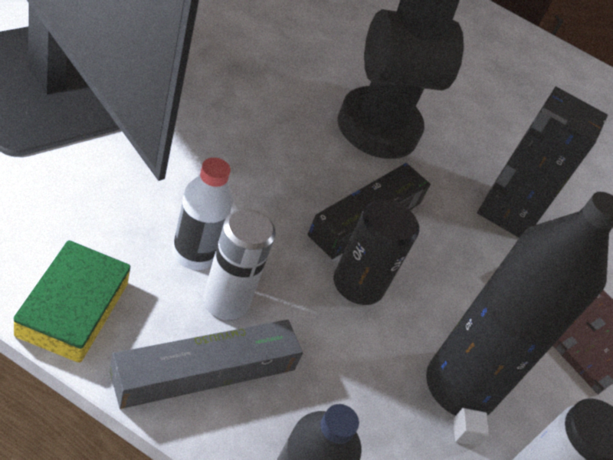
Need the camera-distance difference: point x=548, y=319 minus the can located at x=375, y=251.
-13.4 cm
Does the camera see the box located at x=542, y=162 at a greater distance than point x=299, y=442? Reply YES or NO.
YES
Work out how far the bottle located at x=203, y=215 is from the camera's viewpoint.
84.1 cm
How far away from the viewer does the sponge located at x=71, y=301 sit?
80.3 cm
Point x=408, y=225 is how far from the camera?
87.2 cm
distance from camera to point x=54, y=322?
78.2 cm
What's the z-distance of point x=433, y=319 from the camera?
95.7 cm
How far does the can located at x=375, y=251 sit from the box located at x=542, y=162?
28.2 cm
